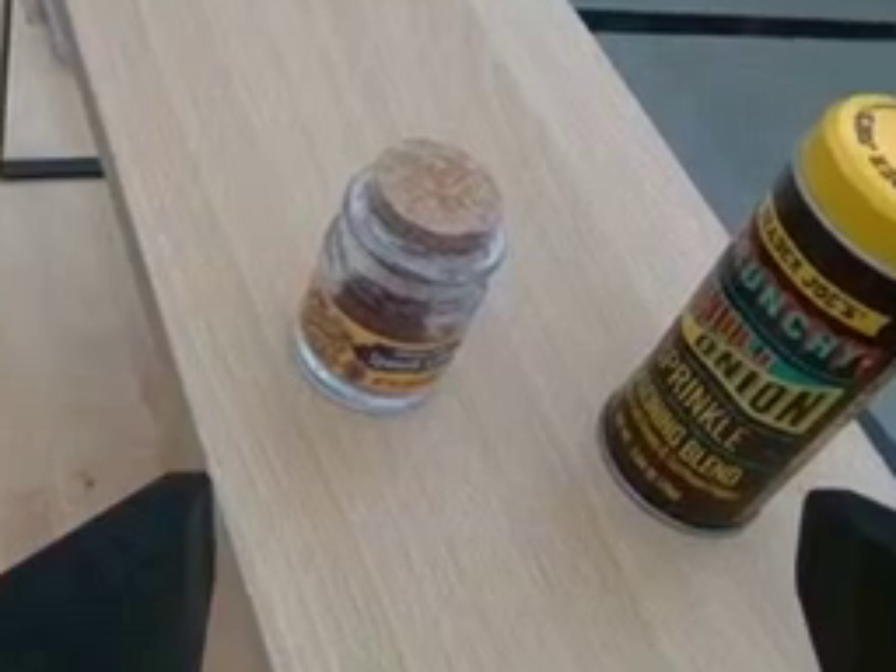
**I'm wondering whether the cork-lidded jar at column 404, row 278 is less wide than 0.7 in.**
no

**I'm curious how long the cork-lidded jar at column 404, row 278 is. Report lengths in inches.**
2.7 in

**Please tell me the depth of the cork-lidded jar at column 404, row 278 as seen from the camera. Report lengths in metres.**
0.254 m

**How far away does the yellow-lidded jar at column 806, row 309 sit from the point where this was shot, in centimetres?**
23.8 cm

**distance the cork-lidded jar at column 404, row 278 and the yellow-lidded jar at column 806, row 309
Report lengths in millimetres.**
86 mm

